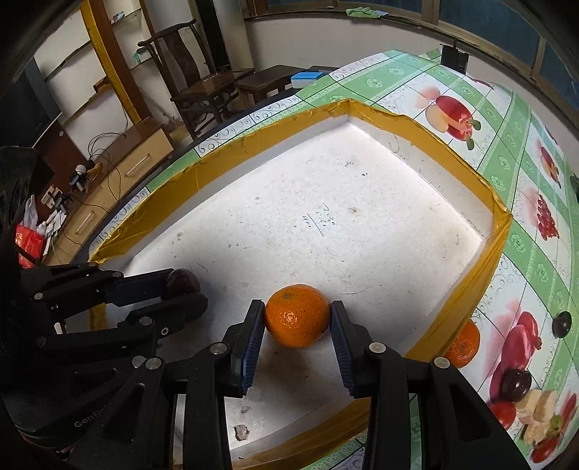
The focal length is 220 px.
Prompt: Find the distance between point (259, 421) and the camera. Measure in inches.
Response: Approximately 4.2 in.

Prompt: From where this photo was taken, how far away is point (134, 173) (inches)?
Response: It's roughly 46.6 in from the lens.

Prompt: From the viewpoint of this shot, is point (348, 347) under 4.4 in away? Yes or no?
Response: Yes

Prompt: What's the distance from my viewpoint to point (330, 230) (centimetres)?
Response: About 15.8 cm from the camera.

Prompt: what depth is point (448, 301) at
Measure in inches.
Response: Its depth is about 4.3 in.

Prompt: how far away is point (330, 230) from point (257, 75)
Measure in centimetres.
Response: My estimate is 135.0 cm.

